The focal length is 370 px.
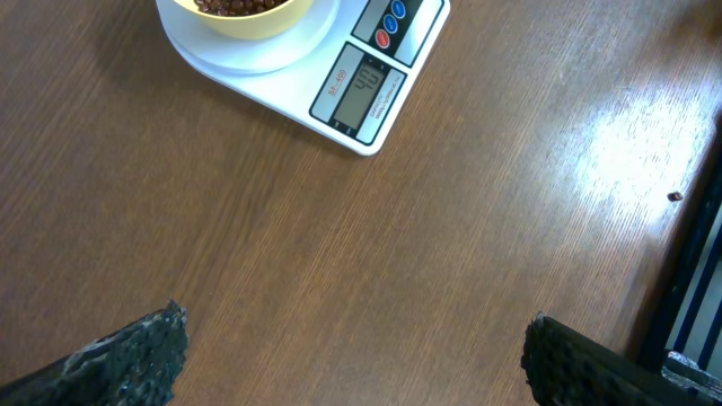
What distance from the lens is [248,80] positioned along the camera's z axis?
0.284 meters

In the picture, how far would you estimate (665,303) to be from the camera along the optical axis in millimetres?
288

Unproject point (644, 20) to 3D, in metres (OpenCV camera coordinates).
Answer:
(0.251, -0.162, 0.322)

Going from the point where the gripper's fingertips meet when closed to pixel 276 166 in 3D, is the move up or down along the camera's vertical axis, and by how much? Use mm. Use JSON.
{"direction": "up", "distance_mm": 64}

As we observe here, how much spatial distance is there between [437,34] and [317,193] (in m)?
0.164

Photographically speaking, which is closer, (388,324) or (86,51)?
(388,324)

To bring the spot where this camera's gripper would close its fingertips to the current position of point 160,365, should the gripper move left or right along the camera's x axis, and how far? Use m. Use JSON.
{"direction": "left", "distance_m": 0.046}

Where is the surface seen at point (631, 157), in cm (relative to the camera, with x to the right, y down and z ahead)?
(22.9, -3.9, 30.8)

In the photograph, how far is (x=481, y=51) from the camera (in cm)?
31.5

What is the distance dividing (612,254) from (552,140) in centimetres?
10.6

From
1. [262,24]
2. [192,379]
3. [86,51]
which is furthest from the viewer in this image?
[86,51]

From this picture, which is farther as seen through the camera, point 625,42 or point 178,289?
point 625,42

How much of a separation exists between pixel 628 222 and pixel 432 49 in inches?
8.66

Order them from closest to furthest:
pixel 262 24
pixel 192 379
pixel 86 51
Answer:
pixel 262 24
pixel 192 379
pixel 86 51

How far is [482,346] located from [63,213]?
13.89 inches

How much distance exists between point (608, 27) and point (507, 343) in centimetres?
28.8

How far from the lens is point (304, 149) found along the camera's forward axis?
30.3cm

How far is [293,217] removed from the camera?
0.297 meters

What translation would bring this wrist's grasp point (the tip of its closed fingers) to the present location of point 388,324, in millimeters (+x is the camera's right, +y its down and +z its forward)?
(22, 61, 194)

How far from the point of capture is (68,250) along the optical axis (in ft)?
0.953

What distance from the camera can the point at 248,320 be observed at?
28.7 centimetres

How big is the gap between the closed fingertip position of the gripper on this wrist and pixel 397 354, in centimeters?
21.1

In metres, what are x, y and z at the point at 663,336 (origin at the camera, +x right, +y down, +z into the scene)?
(0.232, 0.102, 0.278)

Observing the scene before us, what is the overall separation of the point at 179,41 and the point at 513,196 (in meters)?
0.289

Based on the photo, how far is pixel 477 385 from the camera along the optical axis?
285 mm

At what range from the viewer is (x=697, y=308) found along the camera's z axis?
278mm

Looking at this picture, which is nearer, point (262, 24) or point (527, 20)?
point (262, 24)
